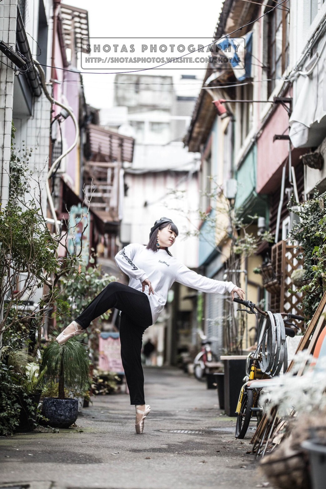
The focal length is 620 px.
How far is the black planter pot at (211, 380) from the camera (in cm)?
1300.8
